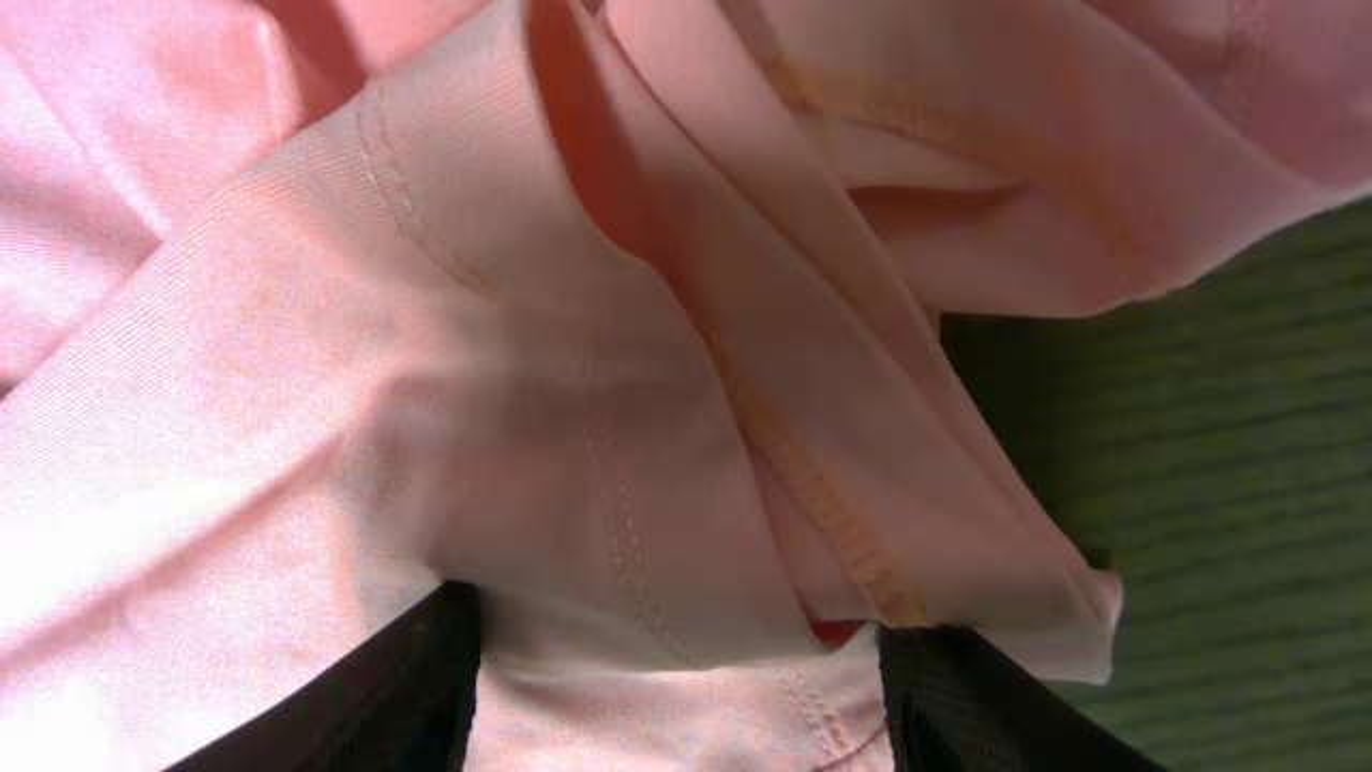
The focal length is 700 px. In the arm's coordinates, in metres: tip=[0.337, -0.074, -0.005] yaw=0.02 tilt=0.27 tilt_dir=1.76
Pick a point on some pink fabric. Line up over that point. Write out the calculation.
Pink fabric: pixel (483, 275)
Where the gripper would land: (678, 638)
Error right in the image ~ -0.024 m
Error up in the image ~ 0.048 m
Image right, in the arm's axes = (cos(yaw), sin(yaw)) = (cos(0.02), sin(0.02)) = (1.000, 0.020)
Image up, in the arm's axes = (-sin(yaw), cos(yaw)) = (-0.020, 1.000)
Move = error right * image right + error up * image up = -0.024 * (1.000, 0.020) + 0.048 * (-0.020, 1.000) = (-0.025, 0.048) m
Goal = tip + move = (0.337, -0.074) + (-0.025, 0.048) = (0.312, -0.026) m
Length of the move = sqrt((-0.025)**2 + 0.048**2) = 0.054 m
Lined up before the move (within 0.02 m)? 0.054 >= 0.02, so no
